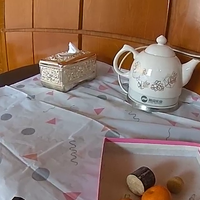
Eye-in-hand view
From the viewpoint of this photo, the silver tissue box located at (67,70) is sixty centimetres away.
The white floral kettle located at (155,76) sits forty-eight centimetres from the camera.
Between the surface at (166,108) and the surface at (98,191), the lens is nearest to the surface at (98,191).
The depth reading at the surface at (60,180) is twenty-nine centimetres.
